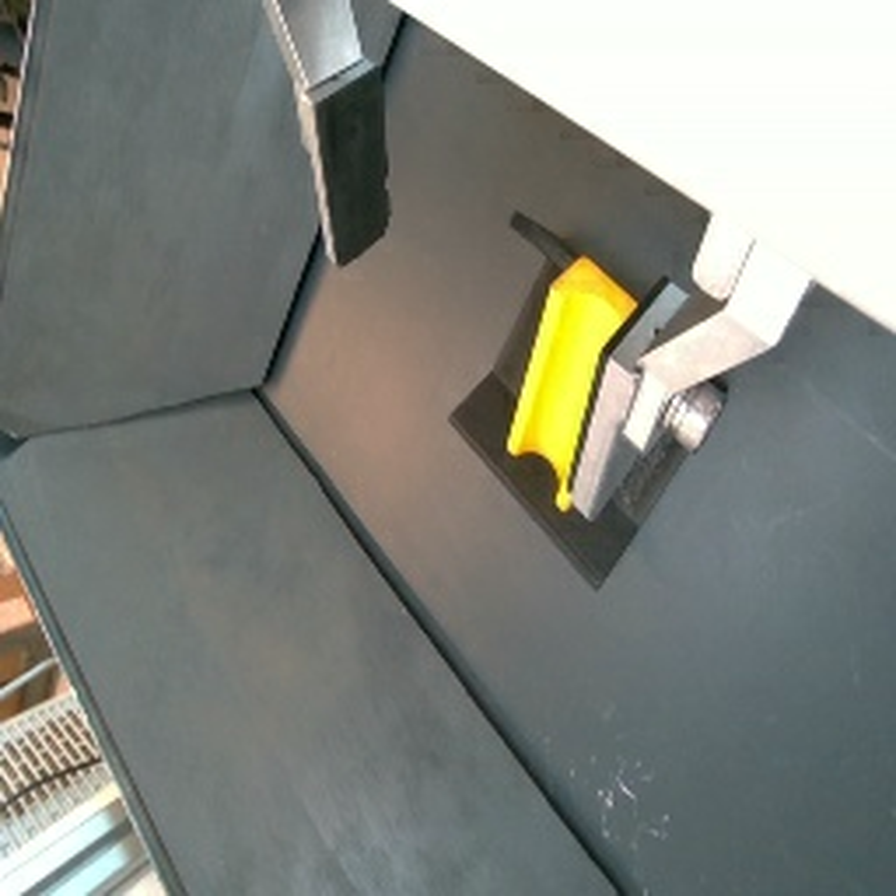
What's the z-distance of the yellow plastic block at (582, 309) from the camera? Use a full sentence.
The depth of the yellow plastic block at (582, 309) is 265 millimeters.
